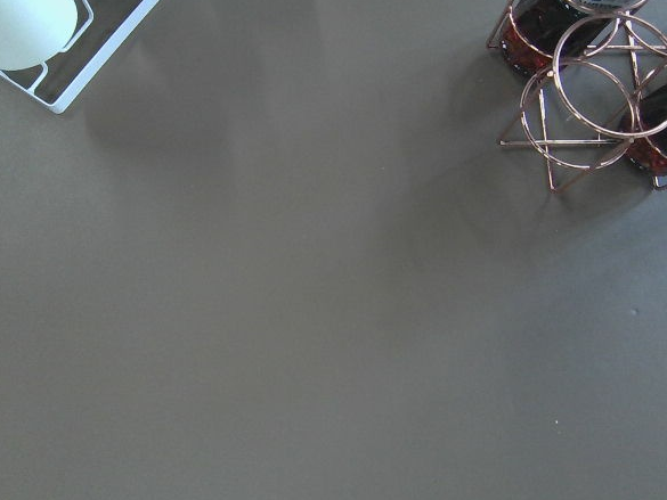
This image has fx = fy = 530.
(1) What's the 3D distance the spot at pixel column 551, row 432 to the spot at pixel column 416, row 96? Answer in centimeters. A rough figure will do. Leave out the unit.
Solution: 29
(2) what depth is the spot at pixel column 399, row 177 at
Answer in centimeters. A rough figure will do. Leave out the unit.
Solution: 43
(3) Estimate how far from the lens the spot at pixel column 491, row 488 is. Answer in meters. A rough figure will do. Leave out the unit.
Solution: 0.38
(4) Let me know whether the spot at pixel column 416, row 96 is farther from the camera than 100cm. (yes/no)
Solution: No
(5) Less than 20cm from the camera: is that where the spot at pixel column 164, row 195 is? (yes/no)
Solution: No
